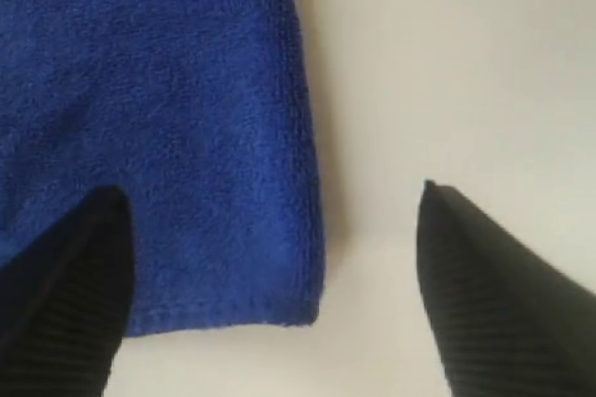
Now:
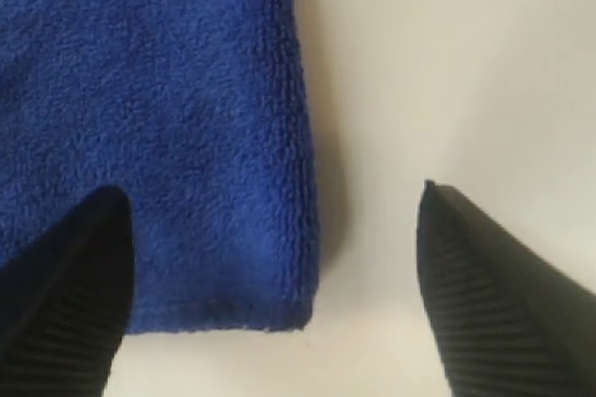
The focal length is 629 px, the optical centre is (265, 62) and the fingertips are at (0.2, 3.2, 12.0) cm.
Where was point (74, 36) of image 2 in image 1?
[126, 79]
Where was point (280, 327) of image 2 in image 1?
[293, 321]
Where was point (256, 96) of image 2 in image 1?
[274, 131]
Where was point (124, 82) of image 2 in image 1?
[166, 118]
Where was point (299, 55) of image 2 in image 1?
[308, 99]
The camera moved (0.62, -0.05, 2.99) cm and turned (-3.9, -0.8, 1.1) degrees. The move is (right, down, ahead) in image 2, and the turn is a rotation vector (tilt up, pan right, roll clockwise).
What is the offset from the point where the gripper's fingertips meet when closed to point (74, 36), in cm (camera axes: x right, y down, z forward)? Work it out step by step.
Same point in image 1: (126, 79)
Lens distortion: small
Without the rotation = (126, 79) rotated by (3.9, 0.8, -1.1) degrees = (135, 39)
Disparity in x = 135 - 74 = 61 px
Pixels from centre = 135 - 265 = -130 px
Depth = (focal length * move right - pixels from centre * move ahead) / disparity = (629 * 0.62 - (-130) * 2.99) / 61 = (389.98 - (-388.7)) / 61 = 778.68 / 61 = 12.8 cm
Right of the camera = (x - centre x) * depth / focal length = (74 - 265) * 12.8 / 629 = -3.9 cm
Down from the camera = (y - centre y) * depth / focal length = (36 - 62) * 12.8 / 629 = -0.5 cm
From the fingertips = (right, down, depth) - fingertips = (-3.9, -0.5, 12.8) - (0.2, 3.2, 12.0) = (-4.1, -3.7, 0.8) cm
Would the fingertips close on that exact spot? no
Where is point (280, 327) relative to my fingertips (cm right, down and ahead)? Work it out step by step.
Same point in image 1: (293, 321)
Lens distortion: small
Without the rotation = (293, 321) rotated by (3.9, 0.8, -1.1) degrees = (305, 272)
Disparity in y = 272 - 327 = -55 px
Pixels from centre = 272 - 62 = 210 px
Depth = (focal length * move down - pixels from centre * move ahead) / disparity = (629 * (-0.05) - 210 * 2.99) / (-55) = (-31.45 - 627.9) / (-55) = -659.35 / (-55) = 12.0 cm
Right of the camera = (x - centre x) * depth / focal length = (280 - 265) * 12.0 / 629 = 0.3 cm
Down from the camera = (y - centre y) * depth / focal length = (327 - 62) * 12.0 / 629 = 5.1 cm
From the fingertips = (right, down, depth) - fingertips = (0.3, 5.1, 12.0) - (0.2, 3.2, 12.0) = (0.1, 1.9, 0.0) cm
Would the fingertips close on that exact spot? maybe
